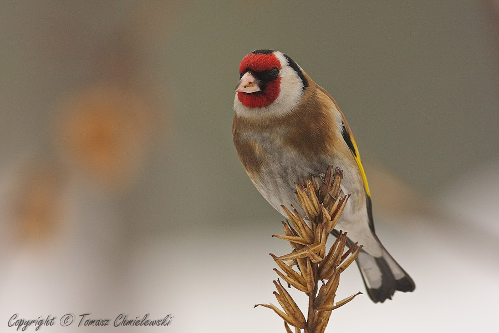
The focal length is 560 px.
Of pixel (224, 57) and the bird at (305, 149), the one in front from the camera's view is the bird at (305, 149).
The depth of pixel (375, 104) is 31.0 centimeters.
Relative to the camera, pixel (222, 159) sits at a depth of 32.0 centimeters.
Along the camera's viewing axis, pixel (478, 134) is 30.9 centimeters out.
